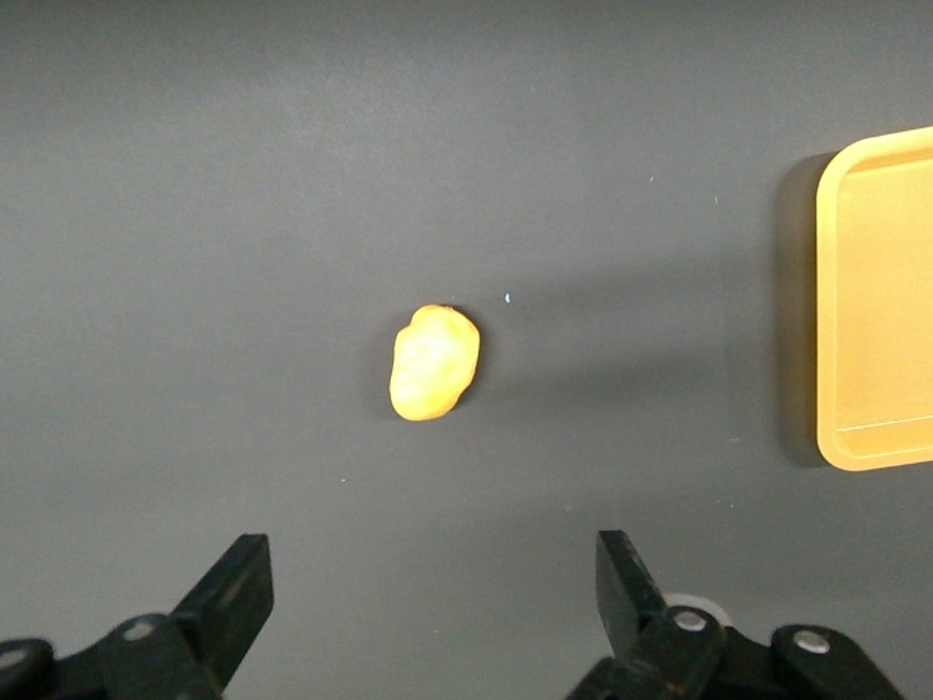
Q1. How much reach is still needed along the approach axis to get level with the lumpy yellow potato? Give it in millimeters. Roughly is fine. Tell me briefly.
A1. Looks like 266 millimetres.

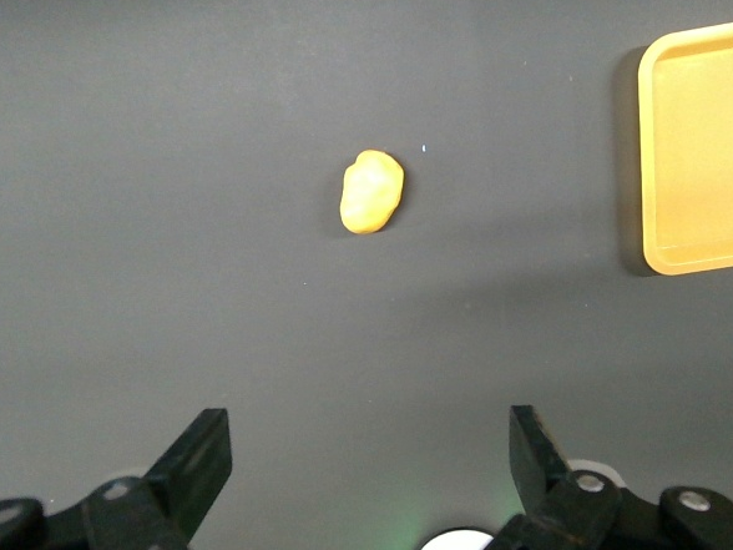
Q2. How much reach is still needed along the approach axis to get level with the lumpy yellow potato? Give it in millimeters. Roughly is fine. Tell me briefly.
A2. Looks like 367 millimetres.

